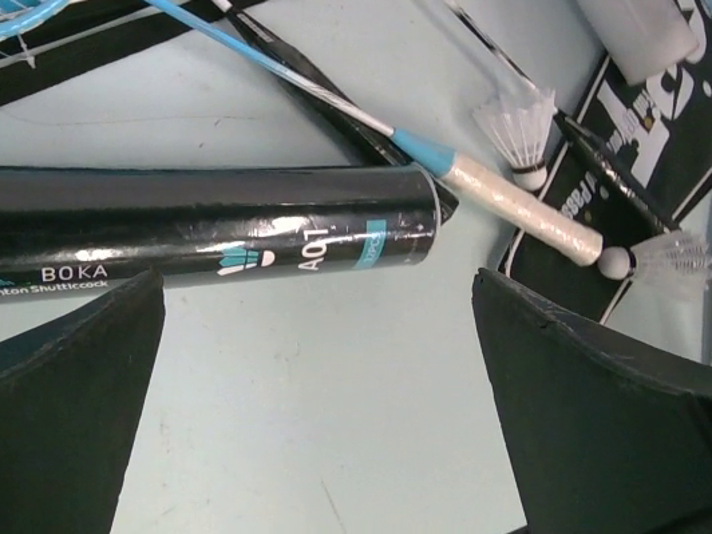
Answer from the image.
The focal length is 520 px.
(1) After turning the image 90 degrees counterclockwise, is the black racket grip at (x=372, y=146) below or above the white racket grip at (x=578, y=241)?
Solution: below
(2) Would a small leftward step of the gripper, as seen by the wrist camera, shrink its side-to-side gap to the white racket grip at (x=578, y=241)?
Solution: no
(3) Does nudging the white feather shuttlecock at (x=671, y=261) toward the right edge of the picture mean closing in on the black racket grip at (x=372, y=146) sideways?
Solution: no
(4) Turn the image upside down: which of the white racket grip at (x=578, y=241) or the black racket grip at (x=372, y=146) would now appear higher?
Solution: the white racket grip
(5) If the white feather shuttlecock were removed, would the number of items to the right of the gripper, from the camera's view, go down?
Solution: yes
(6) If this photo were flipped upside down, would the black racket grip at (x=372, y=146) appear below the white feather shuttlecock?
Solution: yes
